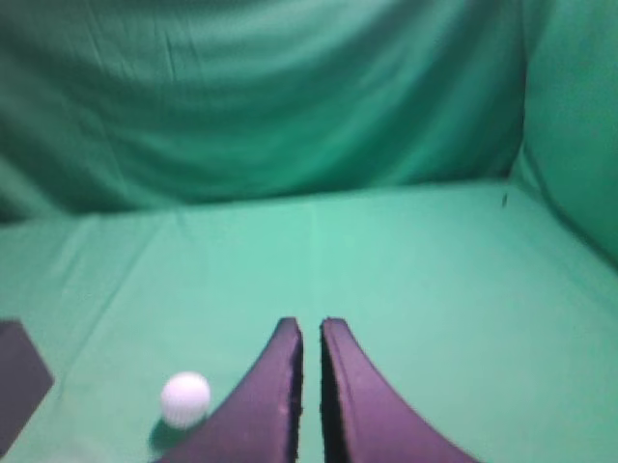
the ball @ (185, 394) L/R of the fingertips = left
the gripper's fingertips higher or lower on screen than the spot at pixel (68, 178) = lower
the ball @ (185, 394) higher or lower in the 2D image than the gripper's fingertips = lower
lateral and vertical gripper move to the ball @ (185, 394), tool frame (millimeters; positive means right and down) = (-92, 211)
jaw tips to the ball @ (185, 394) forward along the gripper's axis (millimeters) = 185
